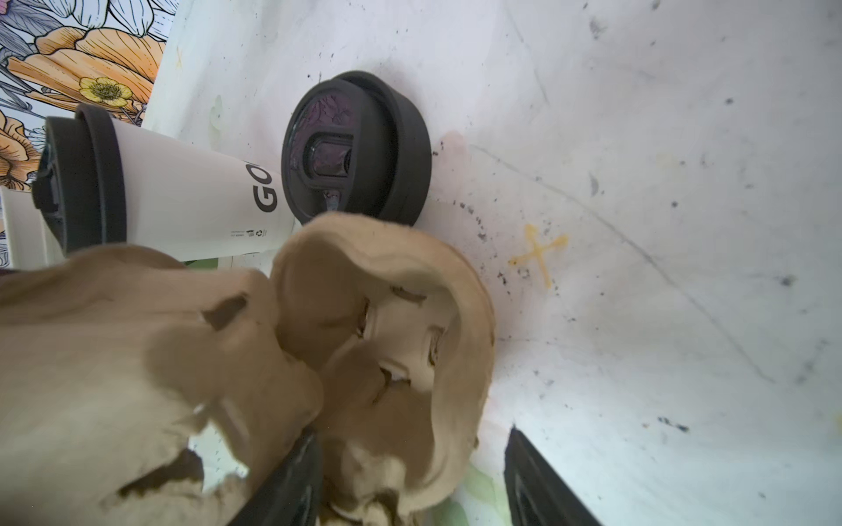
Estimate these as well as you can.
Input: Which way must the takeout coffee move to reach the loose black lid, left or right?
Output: Right
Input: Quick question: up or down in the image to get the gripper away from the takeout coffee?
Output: Down
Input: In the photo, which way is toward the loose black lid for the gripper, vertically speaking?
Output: Up
